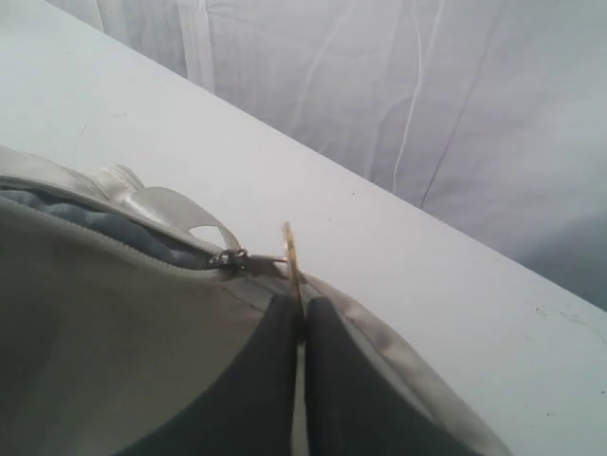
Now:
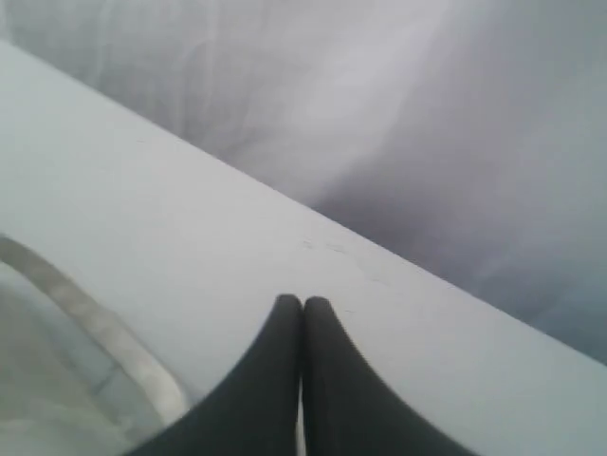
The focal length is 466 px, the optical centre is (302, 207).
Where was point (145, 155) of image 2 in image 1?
[351, 204]
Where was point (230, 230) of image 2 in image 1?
[442, 284]
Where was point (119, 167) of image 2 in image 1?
[330, 216]
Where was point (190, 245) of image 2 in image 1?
[405, 297]
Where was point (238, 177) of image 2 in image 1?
[441, 229]
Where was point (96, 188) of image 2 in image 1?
[312, 235]
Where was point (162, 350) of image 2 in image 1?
hidden
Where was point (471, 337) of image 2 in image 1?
out of view
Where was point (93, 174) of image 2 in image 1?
[308, 221]
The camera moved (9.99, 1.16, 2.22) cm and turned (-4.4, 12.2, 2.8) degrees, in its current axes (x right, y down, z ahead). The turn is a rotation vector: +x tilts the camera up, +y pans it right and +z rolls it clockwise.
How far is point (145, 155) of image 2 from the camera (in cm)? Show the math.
Match in image 1: (351, 204)
Lens distortion: small
With the camera's turn undone = (351, 204) rotated by (4.4, -12.2, -2.8) degrees = (250, 168)
Shift in x = 250 − 145 = 105 px
Pixels from centre = 250 − 302 = -52 px
Depth = (focal length × move right − pixels from centre × move ahead) ÷ shift = (466 × 9.99 − (-52) × 2.22) ÷ 105 = (4655.34 − (-115.44)) ÷ 105 = 4770.78 ÷ 105 = 45.4 cm
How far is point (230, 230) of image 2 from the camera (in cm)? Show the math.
Match in image 1: (442, 284)
Lens distortion: small
With the camera's turn undone = (442, 284) rotated by (4.4, -12.2, -2.8) degrees = (341, 241)
Shift in x = 341 − 230 = 111 px
Pixels from centre = 341 − 302 = 39 px
Depth = (focal length × move right − pixels from centre × move ahead) ÷ shift = (466 × 9.99 − 39 × 2.22) ÷ 111 = (4655.34 − 86.58) ÷ 111 = 4568.76 ÷ 111 = 41.2 cm
